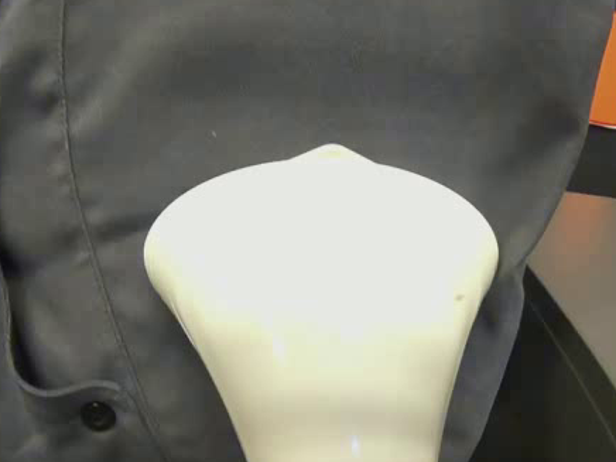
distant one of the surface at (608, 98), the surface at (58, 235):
the surface at (608, 98)
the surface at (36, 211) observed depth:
5.7 inches
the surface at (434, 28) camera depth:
5.2 inches
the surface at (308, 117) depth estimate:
5.4 inches
